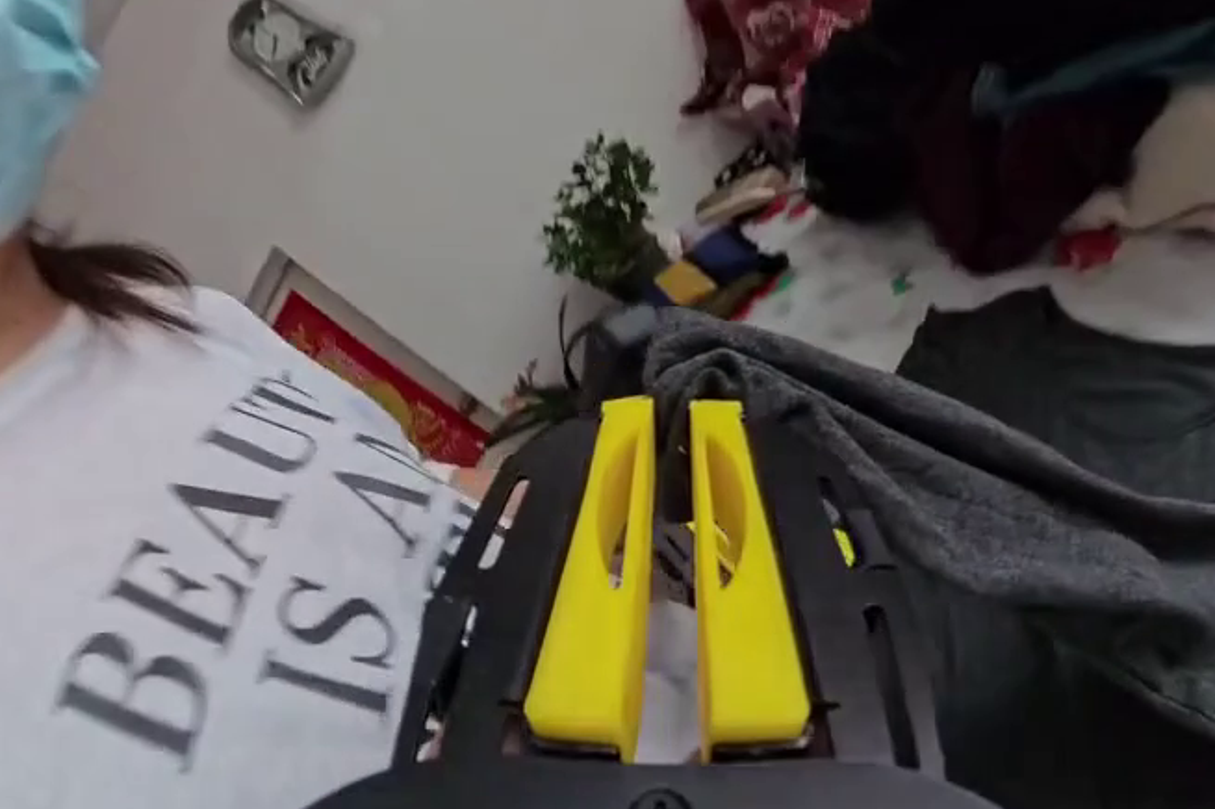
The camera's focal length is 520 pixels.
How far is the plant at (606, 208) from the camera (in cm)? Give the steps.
Physical size ≈ 42.4 cm
Endpoints: (579, 278), (631, 145)
Size in pixels = √((631 - 579)² + (278 - 145)²) = 143 px
Distance = focal length · physical size / size in pixels = 520 · 42.4 / 143 = 154.2 cm
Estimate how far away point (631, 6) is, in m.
1.644
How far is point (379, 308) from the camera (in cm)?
203.0
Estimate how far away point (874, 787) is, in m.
0.044
